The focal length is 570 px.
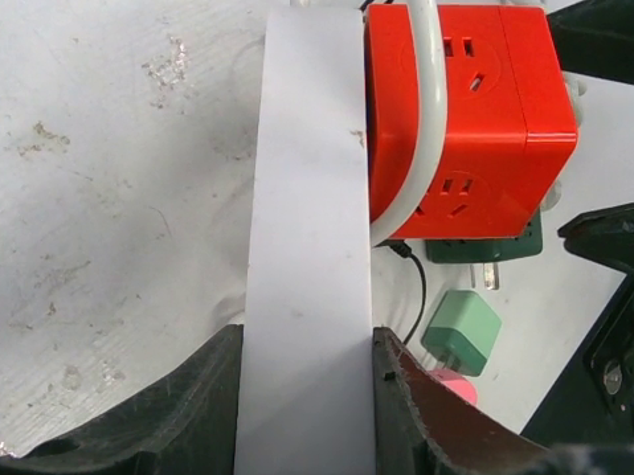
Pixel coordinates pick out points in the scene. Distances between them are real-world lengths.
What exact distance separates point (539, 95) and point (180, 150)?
18.2 cm

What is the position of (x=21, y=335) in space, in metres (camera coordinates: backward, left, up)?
(-0.244, 0.126, -0.042)

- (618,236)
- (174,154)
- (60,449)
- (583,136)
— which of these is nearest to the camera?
(60,449)

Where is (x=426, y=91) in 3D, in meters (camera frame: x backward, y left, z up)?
(-0.144, -0.027, 0.036)

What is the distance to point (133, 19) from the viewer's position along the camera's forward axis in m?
0.280

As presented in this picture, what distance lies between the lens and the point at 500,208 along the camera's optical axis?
0.184m

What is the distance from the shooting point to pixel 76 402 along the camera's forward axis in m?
0.255

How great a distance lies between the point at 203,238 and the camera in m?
0.294

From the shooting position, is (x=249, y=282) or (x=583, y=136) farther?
(x=583, y=136)

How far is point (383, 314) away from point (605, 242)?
0.637 ft

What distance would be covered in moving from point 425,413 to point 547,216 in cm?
42.2

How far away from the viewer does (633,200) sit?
0.551 meters

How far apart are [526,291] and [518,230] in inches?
10.67

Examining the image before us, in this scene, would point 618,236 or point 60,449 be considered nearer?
point 60,449

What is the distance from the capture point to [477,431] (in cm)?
7.7

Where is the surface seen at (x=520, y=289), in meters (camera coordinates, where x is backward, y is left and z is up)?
(-0.443, -0.160, -0.041)

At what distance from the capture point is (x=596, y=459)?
0.032m

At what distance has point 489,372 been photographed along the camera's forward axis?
41.6cm

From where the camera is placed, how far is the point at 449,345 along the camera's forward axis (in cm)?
36.1

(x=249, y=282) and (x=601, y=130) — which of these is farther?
(x=601, y=130)

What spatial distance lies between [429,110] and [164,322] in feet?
0.606

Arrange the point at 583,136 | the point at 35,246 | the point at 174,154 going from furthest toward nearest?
1. the point at 583,136
2. the point at 174,154
3. the point at 35,246

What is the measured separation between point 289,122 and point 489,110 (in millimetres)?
56
